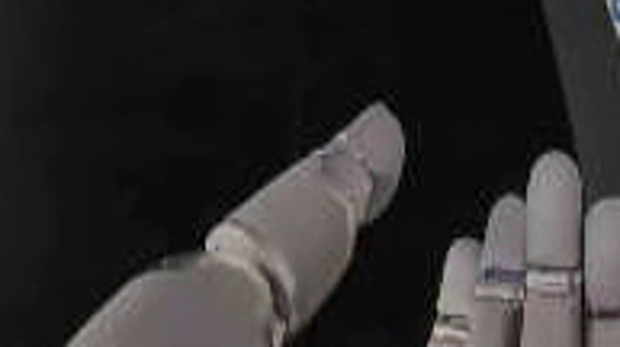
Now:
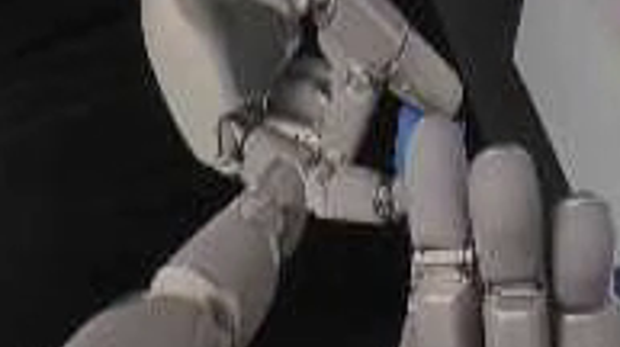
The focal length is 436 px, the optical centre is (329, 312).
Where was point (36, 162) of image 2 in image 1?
[83, 6]
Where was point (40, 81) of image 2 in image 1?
out of view
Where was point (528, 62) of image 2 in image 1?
out of view
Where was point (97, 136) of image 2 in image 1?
out of view
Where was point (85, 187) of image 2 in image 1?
[132, 20]
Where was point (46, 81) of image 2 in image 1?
out of view
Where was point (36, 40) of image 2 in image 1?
out of view
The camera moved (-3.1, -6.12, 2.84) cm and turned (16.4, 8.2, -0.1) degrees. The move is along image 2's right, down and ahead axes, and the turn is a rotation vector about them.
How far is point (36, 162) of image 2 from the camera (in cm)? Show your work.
In image 1: (83, 6)
Lens distortion: too large to triangulate
Depth by eye ~ 95.8 cm
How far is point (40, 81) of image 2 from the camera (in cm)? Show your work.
In image 1: out of view, so can't triangulate
Depth by eye ~ 111.4 cm
